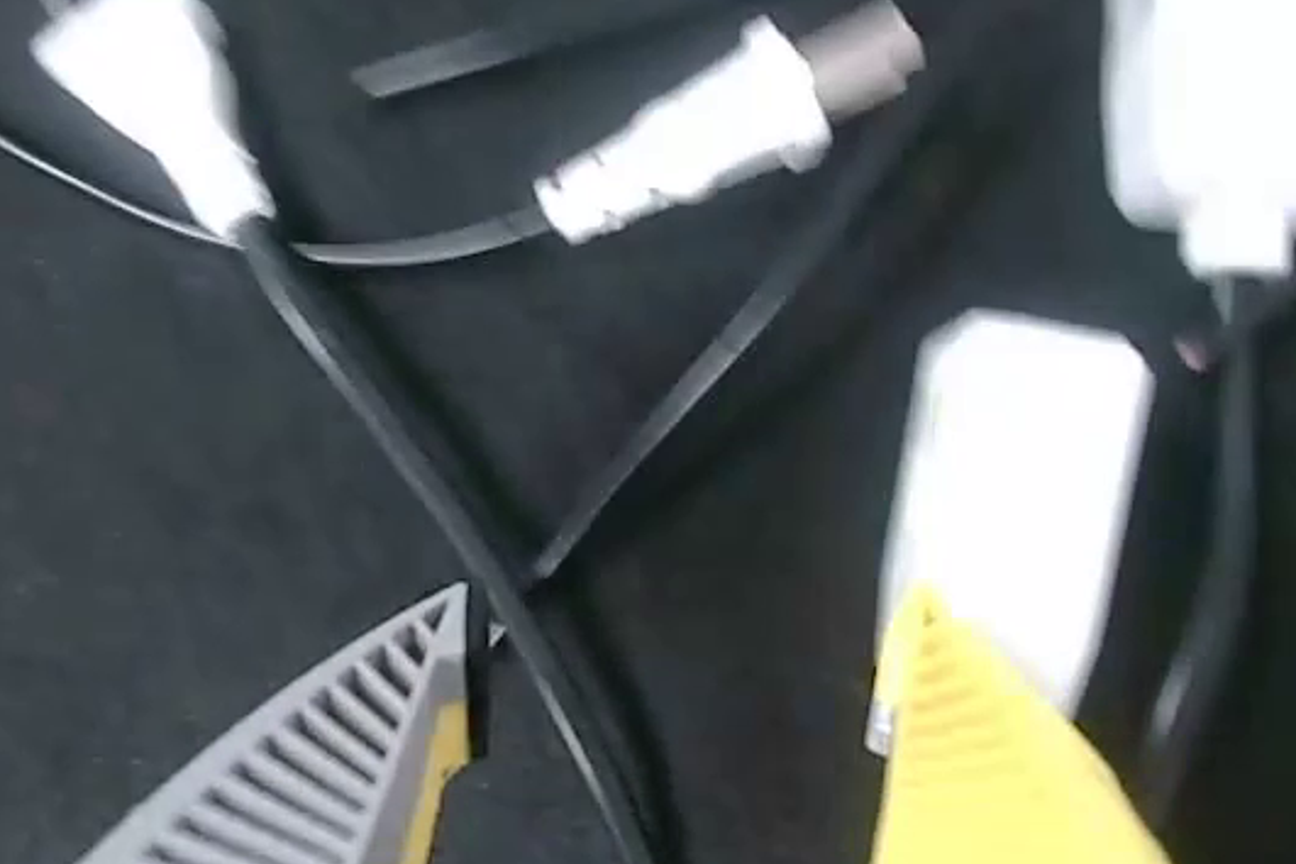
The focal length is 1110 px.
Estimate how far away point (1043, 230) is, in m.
0.16
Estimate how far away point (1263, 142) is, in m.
0.14
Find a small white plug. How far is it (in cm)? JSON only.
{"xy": [135, 47], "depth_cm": 17.1}
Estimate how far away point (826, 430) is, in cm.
16.2
